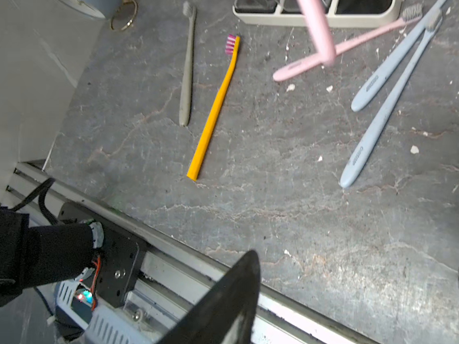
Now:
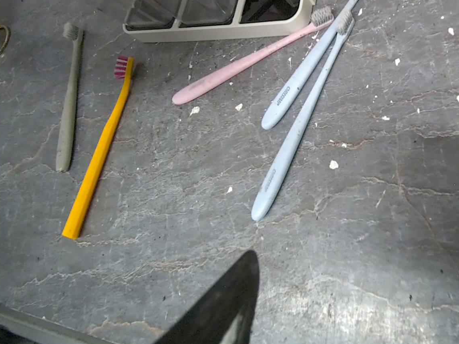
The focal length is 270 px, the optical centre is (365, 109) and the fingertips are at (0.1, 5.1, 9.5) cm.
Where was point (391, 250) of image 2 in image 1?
out of view
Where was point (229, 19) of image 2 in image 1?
[326, 9]
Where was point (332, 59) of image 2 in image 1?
[419, 54]
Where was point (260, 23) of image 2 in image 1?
[354, 15]
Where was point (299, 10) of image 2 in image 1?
[391, 6]
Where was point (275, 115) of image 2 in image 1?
[363, 100]
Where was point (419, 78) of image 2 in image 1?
out of view
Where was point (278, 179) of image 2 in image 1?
[364, 155]
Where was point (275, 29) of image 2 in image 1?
[366, 22]
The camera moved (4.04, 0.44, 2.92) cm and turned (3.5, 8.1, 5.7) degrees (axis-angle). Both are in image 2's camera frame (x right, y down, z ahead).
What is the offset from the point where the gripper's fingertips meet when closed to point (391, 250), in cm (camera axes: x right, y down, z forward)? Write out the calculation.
Same point in image 1: out of view, so can't triangulate
Estimated depth ≈ 19.3 cm
Right of the camera ≈ 1.9 cm
Down from the camera ≈ 9.4 cm
Offset = (right, down, depth) - fingertips = (1.9, 9.4, 19.3) - (0.1, 5.1, 9.5) = (1.8, 4.3, 9.8) cm
Between the fingers? no
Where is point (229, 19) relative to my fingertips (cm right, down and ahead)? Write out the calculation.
Same point in image 1: (326, 9)
Lens distortion: small
Without the rotation = (326, 9) rotated by (-3.5, -8.1, -5.7) degrees = (278, 31)
Shift in x = 278 - 229 = 49 px
Pixels from centre = 278 - 365 = -87 px
Depth = (focal length · move right - pixels from centre · move ahead) / shift = (270 · 4.04 - (-87) · 2.92) / 49 = (1090.8 - (-254.04)) / 49 = 1344.84 / 49 = 27.4 cm
Right of the camera ≈ -13.8 cm
Down from the camera ≈ -8.5 cm
Offset = (right, down, depth) - fingertips = (-13.8, -8.5, 27.4) - (0.1, 5.1, 9.5) = (-13.9, -13.6, 17.9) cm
Between the fingers? no
